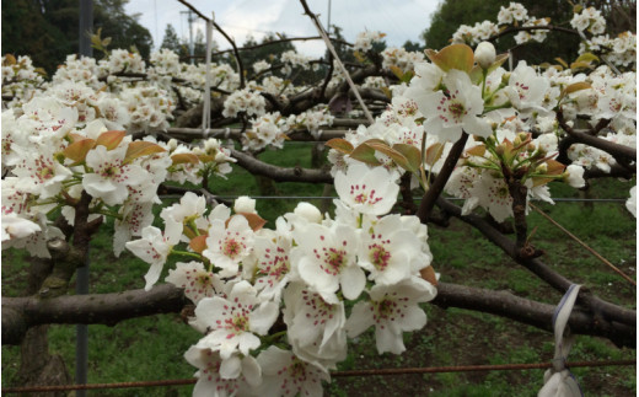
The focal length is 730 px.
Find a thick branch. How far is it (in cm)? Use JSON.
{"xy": [175, 302], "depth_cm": 45.4}
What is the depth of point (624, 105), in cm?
66.1
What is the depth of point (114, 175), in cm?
45.5
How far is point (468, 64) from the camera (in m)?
0.401
